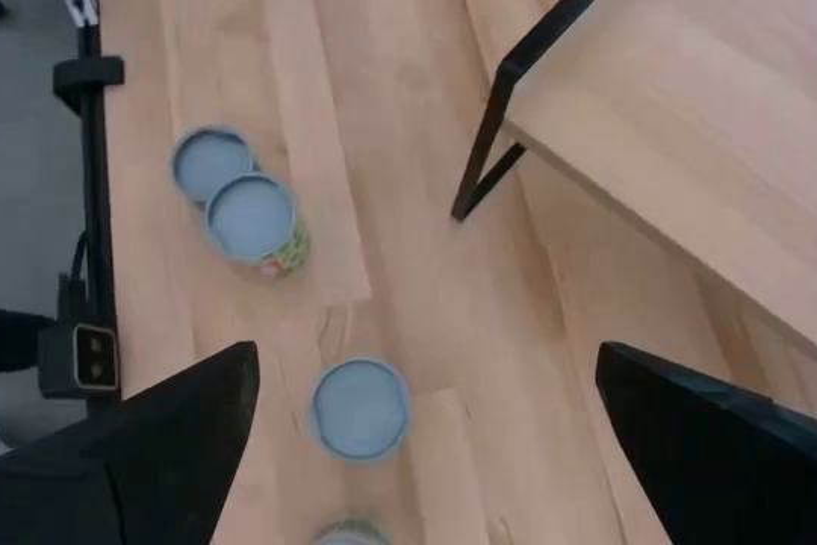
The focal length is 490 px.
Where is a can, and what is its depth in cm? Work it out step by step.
Location: (257, 233)
Endpoints: (231, 181), (284, 275)
Size in pixels = √((284 − 231)² + (275 − 181)²) = 108 px
True size ≈ 7.7 cm
Distance = focal length × true size ÷ size in pixels = 490 × 7.7 ÷ 108 = 34.9 cm
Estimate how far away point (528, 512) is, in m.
0.340
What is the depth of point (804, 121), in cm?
25.3
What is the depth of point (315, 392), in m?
0.310
